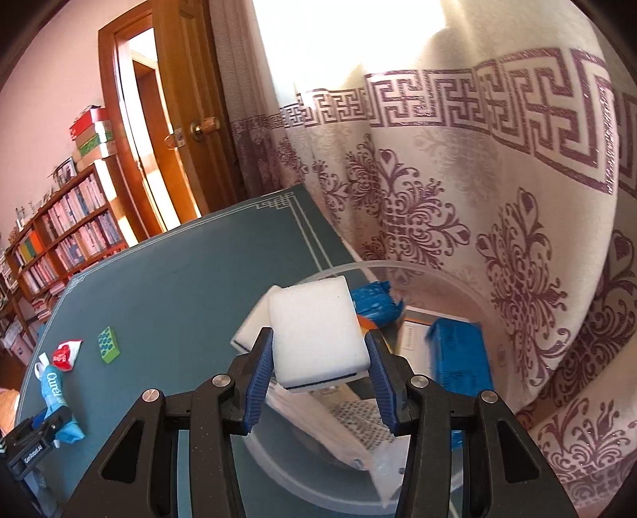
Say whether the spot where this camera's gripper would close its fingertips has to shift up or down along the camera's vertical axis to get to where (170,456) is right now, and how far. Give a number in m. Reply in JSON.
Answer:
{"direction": "down", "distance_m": 0.021}

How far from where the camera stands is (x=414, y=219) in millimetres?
215

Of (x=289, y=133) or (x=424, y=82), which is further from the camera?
(x=289, y=133)

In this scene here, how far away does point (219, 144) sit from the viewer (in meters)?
0.73

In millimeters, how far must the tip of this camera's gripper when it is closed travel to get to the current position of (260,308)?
75

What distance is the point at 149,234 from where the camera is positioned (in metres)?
1.32

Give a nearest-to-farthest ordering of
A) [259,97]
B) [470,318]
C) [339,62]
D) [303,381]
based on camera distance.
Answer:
[303,381] → [470,318] → [339,62] → [259,97]

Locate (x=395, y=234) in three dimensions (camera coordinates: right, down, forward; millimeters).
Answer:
(76, -36, 236)

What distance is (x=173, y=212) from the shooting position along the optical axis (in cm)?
149.5

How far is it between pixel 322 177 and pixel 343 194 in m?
0.04

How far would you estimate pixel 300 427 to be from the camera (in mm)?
136

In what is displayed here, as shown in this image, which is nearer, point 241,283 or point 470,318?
point 470,318

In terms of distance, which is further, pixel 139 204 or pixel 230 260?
pixel 139 204

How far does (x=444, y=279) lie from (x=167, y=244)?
0.52 m

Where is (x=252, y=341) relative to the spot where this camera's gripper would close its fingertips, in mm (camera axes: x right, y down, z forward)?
(-50, 16, 40)

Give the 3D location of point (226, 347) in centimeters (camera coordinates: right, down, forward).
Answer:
(-9.9, 8.2, 23.9)

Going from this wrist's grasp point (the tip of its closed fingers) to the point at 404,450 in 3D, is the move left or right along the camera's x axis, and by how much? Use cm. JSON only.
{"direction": "right", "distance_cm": 5.0}

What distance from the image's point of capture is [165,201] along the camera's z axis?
4.508 feet

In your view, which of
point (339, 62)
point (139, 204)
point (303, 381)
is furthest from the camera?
point (139, 204)

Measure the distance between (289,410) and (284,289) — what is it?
3.27 inches

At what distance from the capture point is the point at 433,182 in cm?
18.5

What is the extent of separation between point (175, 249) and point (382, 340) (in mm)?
464

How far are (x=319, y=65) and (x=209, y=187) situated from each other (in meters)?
0.55

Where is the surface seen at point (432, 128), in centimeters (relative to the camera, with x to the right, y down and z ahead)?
(9.1, -11.4, 15.7)

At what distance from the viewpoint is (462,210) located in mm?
181

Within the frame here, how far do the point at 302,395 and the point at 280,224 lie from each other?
33.0cm

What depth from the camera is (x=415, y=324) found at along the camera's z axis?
18.6cm
